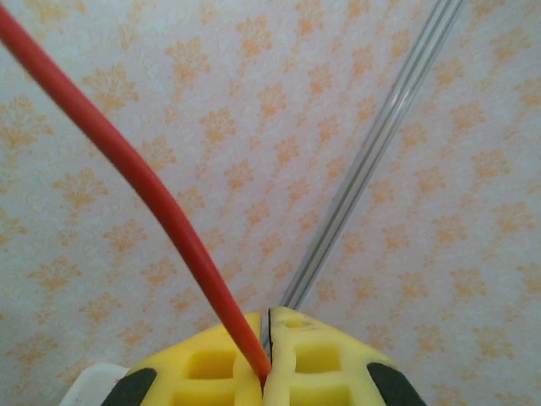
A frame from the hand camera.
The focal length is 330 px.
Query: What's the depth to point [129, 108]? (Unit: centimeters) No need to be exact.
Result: 38 cm.
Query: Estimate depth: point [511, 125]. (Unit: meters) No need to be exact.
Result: Its depth is about 0.53 m.
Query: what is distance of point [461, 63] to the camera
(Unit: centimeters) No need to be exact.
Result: Estimated at 59 cm.
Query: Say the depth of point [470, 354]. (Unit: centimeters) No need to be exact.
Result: Estimated at 53 cm.
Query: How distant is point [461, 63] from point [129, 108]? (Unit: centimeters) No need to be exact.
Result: 57 cm
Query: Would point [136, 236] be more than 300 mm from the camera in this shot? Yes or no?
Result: Yes
